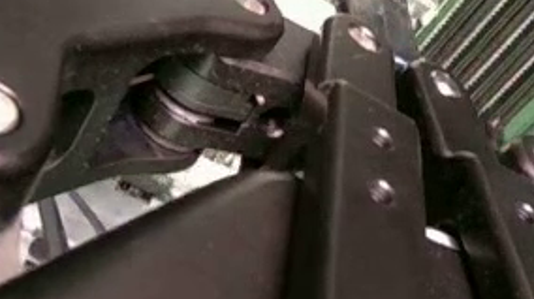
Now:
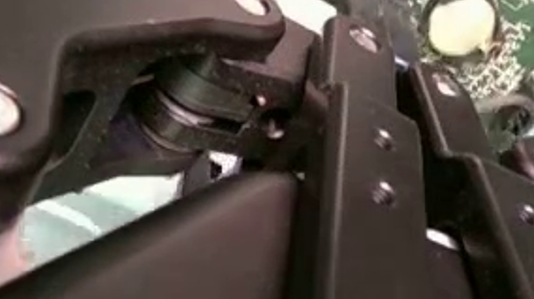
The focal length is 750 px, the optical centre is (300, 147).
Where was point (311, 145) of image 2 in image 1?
on the gripper
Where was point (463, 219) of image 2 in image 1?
on the gripper
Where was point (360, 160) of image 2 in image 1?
on the gripper
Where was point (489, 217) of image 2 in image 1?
on the gripper
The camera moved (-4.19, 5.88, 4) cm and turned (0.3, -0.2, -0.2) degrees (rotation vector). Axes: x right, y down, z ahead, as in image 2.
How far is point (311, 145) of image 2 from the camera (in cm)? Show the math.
Same point in image 1: it moves with the camera, so can't triangulate
Depth ≈ 10.3 cm
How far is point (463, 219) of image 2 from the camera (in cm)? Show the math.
Same point in image 1: it moves with the camera, so can't triangulate
Depth ≈ 10.5 cm
